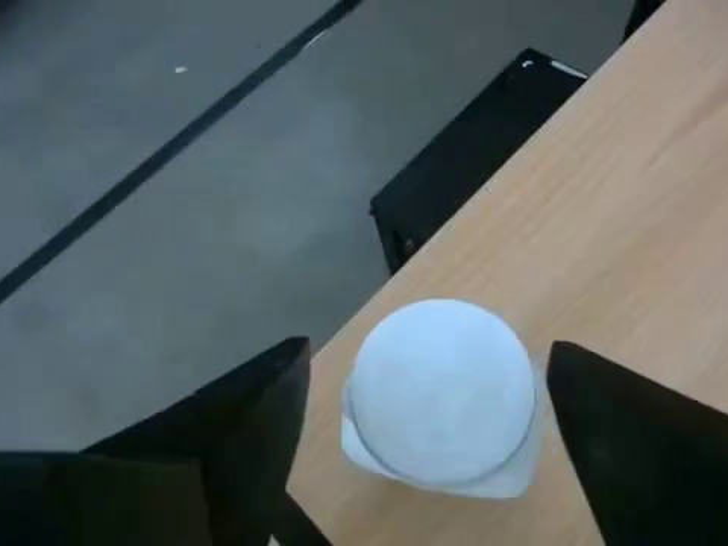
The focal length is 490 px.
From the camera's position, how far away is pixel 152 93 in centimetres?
151.3

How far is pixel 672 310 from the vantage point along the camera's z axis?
28.1 cm

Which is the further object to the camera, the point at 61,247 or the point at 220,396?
the point at 61,247

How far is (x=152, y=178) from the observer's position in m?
1.37

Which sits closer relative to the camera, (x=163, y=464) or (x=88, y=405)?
(x=163, y=464)

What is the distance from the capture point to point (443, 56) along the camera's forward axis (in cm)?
140.8

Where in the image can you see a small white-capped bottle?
[443, 392]

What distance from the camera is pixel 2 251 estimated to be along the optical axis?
1331 mm

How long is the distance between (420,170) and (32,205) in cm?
121.3

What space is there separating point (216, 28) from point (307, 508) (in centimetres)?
166.3

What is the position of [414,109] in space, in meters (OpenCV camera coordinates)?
(0.140, -0.445, 1.337)

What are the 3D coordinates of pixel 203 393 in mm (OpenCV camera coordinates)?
(-25, 19, 77)

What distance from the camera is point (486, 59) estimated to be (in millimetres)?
1381

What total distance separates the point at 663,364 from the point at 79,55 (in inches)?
75.71

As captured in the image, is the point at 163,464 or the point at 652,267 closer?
the point at 163,464

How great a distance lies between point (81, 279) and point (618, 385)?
1402mm

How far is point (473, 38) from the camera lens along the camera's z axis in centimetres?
142.5

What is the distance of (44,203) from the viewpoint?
1380mm
